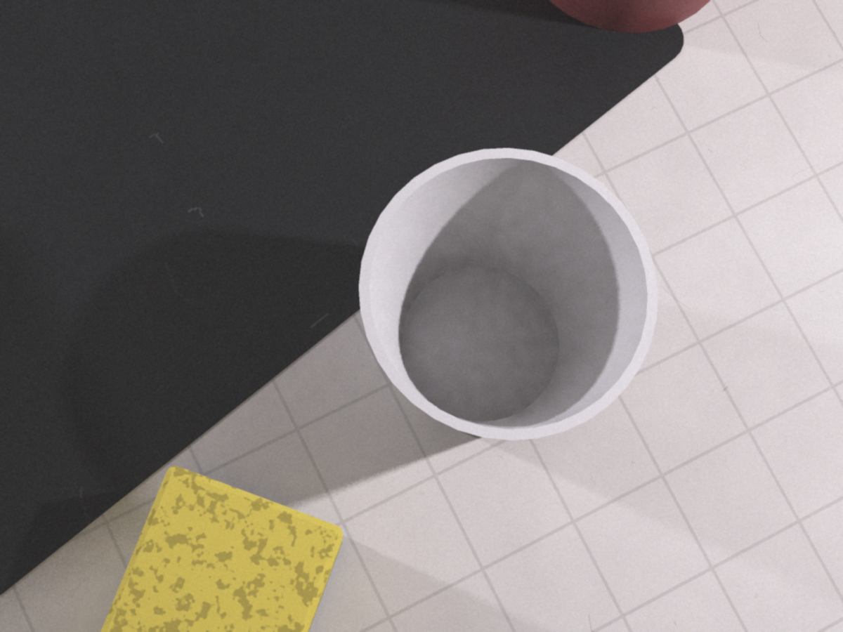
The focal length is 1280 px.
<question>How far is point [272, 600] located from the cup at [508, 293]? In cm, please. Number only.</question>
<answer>13.3</answer>
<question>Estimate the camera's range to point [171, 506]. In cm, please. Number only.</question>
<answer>38.2</answer>
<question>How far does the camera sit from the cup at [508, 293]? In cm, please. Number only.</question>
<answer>44.0</answer>
